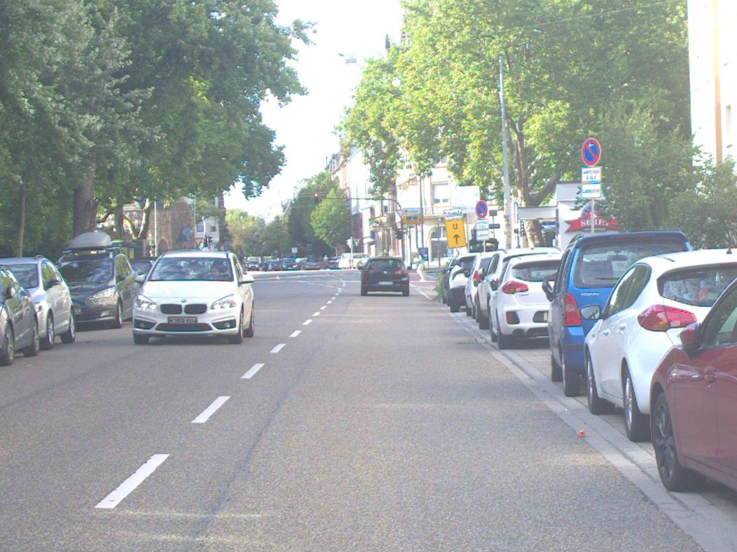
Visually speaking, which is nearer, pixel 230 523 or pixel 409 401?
pixel 230 523

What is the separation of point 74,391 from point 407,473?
833 cm

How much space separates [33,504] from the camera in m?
12.0

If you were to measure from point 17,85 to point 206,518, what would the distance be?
34.4 metres

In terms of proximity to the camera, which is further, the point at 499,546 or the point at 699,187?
the point at 699,187

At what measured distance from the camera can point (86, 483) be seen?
43.2ft

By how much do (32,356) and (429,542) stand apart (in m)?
17.8

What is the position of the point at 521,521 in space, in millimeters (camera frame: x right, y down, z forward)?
(884, 1407, 11192)

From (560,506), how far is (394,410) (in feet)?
23.6

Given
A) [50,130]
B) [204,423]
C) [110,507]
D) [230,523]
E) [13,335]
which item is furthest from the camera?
[50,130]

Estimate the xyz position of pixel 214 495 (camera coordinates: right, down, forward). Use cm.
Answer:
(-98, 139, 1243)

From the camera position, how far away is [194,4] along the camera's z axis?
209 ft

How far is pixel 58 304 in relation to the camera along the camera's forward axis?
32.0 m

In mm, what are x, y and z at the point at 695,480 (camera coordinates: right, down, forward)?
(2019, 1256, 11956)

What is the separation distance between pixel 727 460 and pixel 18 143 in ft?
127

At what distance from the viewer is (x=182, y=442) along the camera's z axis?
15.8 metres

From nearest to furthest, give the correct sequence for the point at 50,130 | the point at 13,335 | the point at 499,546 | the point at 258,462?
1. the point at 499,546
2. the point at 258,462
3. the point at 13,335
4. the point at 50,130

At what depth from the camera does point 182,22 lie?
65568 mm

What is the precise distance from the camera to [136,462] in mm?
14194

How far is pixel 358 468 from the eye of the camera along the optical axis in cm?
1402

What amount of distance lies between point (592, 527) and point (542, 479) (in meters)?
2.31

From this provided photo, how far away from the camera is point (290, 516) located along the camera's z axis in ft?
37.6

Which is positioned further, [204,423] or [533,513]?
[204,423]
